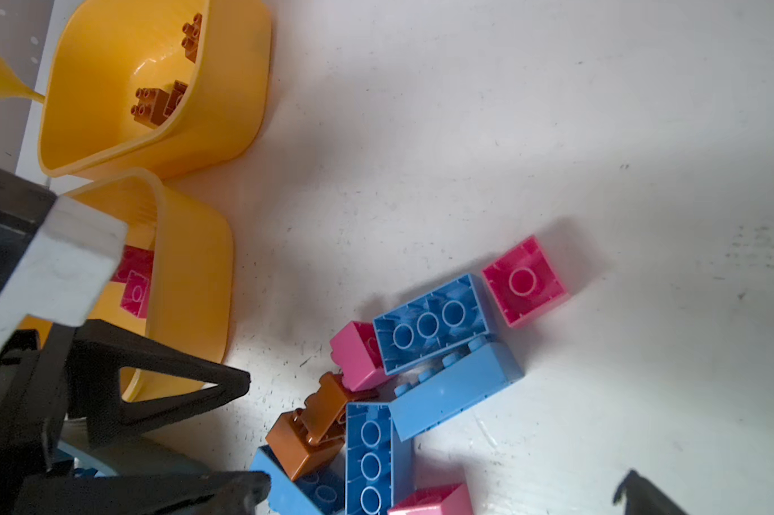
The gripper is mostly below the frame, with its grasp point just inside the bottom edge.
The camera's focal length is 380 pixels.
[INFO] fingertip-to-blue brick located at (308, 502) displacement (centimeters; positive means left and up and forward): [7, -11, 7]
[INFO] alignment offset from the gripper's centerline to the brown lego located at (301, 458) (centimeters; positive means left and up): [8, -9]
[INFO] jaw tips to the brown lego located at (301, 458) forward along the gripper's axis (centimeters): 9
